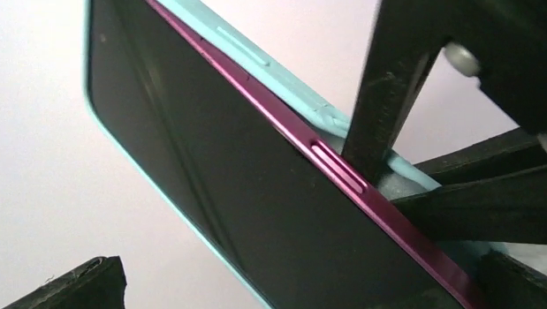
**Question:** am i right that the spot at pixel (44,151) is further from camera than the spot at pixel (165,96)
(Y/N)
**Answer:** Y

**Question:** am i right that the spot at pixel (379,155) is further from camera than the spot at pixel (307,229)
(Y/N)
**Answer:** N

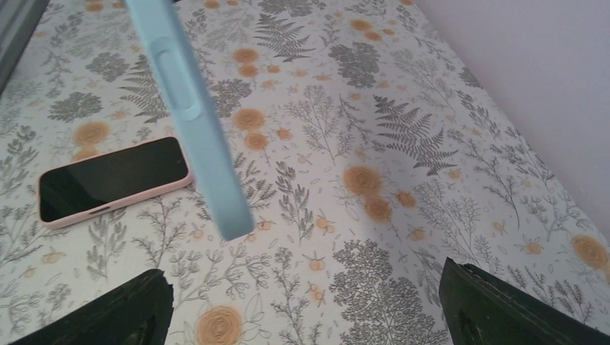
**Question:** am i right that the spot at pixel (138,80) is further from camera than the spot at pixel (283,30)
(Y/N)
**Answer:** N

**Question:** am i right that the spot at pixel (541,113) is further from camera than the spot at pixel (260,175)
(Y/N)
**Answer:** Y

